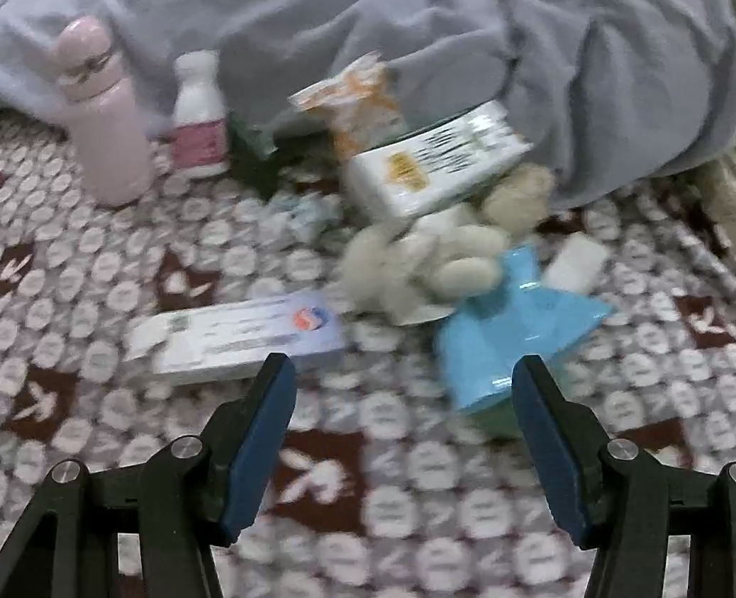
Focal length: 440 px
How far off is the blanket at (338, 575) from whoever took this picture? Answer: 18 cm
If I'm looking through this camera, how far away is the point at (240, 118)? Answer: 34 cm
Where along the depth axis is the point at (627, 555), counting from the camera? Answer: 5 cm
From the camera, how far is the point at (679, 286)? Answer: 29 cm
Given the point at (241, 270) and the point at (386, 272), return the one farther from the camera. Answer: The point at (241, 270)
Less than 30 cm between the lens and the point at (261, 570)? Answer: Yes
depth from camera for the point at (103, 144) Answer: 29 cm
